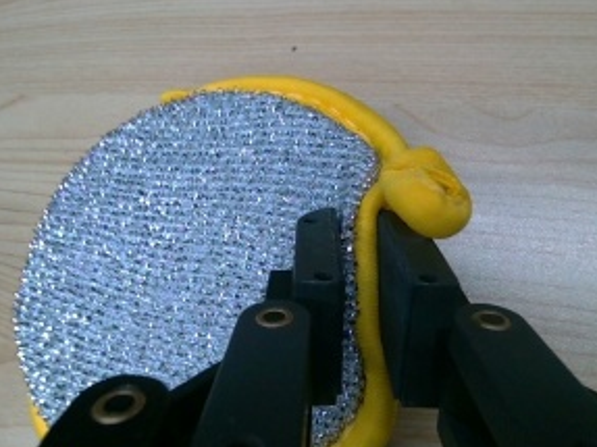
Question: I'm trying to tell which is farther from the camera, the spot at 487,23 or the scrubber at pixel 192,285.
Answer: The spot at 487,23

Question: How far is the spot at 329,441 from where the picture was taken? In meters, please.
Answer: ~0.089 m

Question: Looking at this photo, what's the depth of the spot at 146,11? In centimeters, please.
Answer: ~19.4 cm

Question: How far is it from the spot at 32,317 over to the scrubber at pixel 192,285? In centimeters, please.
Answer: ~4.4 cm

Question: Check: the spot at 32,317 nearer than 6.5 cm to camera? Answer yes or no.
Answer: No

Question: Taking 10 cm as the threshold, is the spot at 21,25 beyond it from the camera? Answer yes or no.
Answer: Yes

